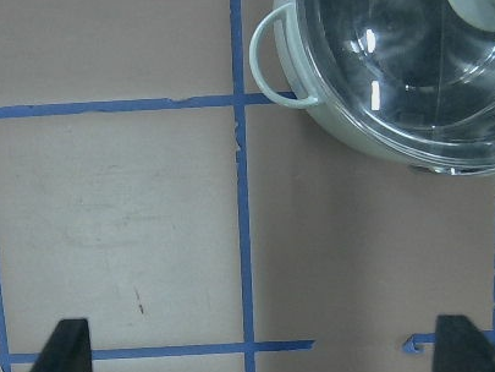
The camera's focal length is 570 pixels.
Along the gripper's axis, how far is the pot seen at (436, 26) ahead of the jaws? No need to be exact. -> 33 cm
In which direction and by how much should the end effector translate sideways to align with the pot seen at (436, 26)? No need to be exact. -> right by 16 cm
